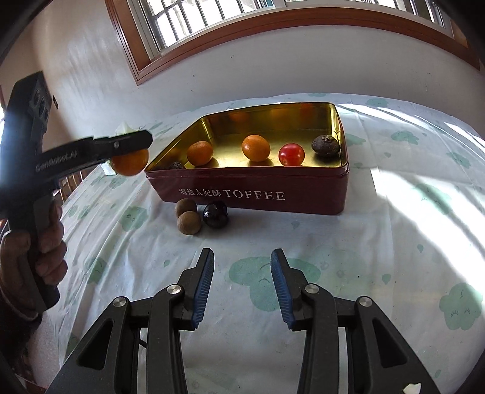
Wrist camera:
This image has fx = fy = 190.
From the camera's view, to reach the dark purple fruit seen at (214,215), which way must the dark red toffee tin seen at (315,186) travel horizontally?
=> Left.
Does the width of the dark purple fruit seen at (214,215) fall short of 1 centimetre?
=> No.
